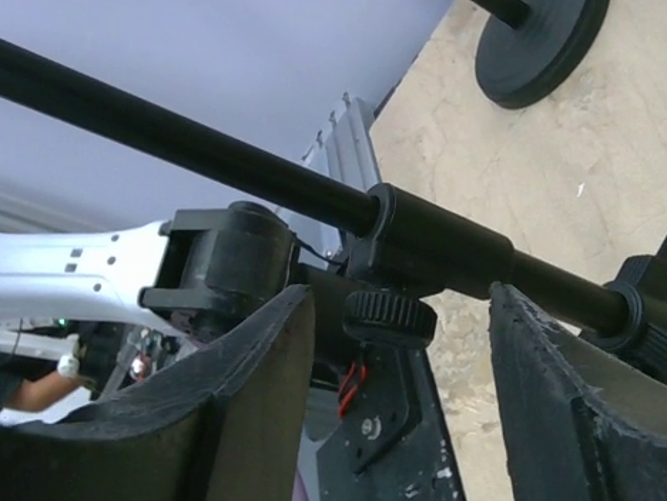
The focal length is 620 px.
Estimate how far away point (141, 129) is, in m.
0.13
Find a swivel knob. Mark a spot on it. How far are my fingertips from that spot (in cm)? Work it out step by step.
Where the fingertips would meet: at (395, 330), depth ≈ 14.8 cm
Swivel knob: at (389, 319), depth ≈ 14.1 cm
Forward = object depth - fingertip depth = 14.1 - 14.8 = -0.7 cm
Right of the fingertips ≈ -0.1 cm
Down from the fingertips ≈ -0.4 cm
Distance = √(forward² + right² + down²) = √((-0.7)² + (-0.1)² + (-0.4)²) = 0.8 cm
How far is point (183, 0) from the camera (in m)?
0.58
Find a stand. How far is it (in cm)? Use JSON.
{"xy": [549, 12], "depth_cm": 37.7}
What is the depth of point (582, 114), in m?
0.35
